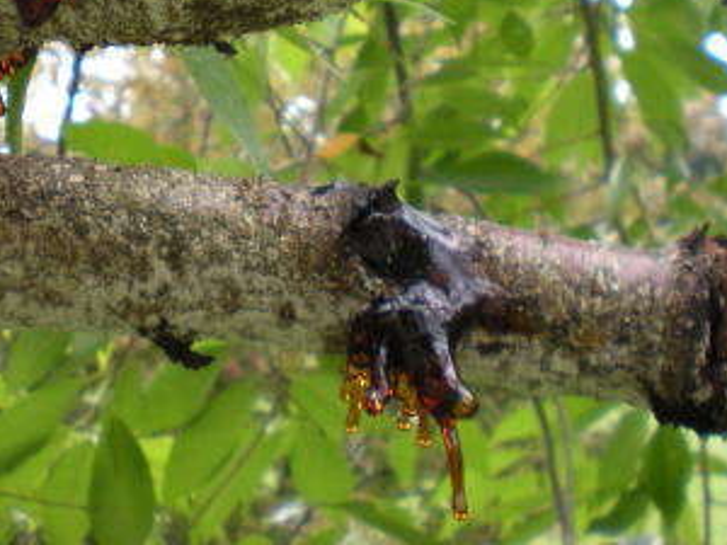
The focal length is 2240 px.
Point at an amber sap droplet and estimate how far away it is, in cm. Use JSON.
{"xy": [454, 468], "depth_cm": 79.1}
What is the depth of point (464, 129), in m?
1.23
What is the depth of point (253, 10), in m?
0.81
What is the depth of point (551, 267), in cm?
87.5
